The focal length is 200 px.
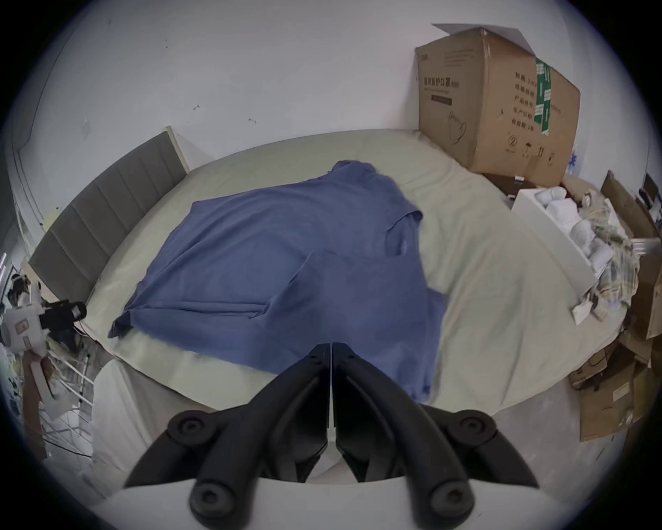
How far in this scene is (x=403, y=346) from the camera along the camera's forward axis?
0.664ft

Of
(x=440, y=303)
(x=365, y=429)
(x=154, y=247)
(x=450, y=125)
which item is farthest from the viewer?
(x=450, y=125)

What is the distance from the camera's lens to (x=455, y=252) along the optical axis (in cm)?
29.6

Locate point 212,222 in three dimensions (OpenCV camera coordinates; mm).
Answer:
(-316, -114, 462)

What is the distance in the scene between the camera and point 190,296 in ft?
1.01

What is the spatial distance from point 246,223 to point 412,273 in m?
0.37

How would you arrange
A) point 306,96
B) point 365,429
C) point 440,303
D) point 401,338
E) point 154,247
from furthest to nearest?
point 306,96 > point 154,247 > point 440,303 > point 401,338 > point 365,429

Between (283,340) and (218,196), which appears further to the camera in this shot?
(218,196)

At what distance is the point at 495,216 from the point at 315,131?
0.99 m

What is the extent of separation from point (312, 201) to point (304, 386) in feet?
1.40

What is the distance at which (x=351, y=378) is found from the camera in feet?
0.24

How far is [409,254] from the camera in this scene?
11.59 inches

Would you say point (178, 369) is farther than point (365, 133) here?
No

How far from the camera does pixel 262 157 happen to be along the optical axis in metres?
0.79

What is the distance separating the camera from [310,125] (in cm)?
92.6

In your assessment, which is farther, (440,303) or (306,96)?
(306,96)

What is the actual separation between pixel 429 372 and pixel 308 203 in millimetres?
401

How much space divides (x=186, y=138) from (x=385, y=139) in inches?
48.75

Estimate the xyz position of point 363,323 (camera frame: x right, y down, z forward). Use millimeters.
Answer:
(39, 70, 230)

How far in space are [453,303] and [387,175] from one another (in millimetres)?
390

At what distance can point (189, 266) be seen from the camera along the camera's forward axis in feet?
1.19

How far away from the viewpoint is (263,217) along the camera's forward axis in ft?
1.42

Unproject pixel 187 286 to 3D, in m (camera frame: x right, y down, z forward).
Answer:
(-0.284, 0.042, 0.327)
